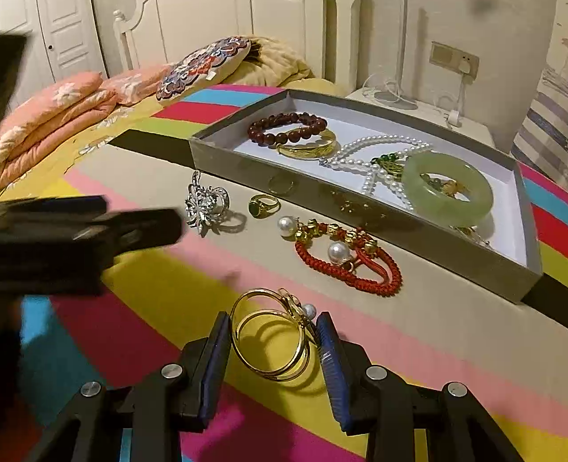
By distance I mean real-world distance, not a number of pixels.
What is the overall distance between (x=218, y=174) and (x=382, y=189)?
0.14m

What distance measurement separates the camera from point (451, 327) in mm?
129

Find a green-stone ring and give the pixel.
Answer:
(264, 205)

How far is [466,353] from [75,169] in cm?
44.8

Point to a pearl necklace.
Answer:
(363, 160)

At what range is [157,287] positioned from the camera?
155mm

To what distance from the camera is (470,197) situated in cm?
19.5

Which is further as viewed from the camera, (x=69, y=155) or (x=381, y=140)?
(x=69, y=155)

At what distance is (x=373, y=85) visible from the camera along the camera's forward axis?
912mm

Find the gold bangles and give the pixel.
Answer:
[270, 341]

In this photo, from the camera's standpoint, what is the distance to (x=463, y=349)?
0.388ft

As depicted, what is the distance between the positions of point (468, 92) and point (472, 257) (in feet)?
3.08

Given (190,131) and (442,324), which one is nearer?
(442,324)

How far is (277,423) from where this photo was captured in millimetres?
101

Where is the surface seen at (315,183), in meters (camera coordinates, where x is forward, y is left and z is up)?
(0.176, -0.021, 0.031)

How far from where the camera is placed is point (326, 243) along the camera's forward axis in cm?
17.5

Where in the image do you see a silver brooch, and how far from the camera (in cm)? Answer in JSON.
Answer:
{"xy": [206, 204], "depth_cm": 19.0}

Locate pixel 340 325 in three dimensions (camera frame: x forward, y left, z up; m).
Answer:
(0.136, -0.030, -0.049)

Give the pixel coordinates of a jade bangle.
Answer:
(446,186)

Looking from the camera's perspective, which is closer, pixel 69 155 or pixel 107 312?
pixel 107 312

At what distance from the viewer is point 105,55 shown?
59.37 inches

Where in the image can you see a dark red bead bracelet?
(286, 128)

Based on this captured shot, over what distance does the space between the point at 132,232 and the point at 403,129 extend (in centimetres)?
28.3
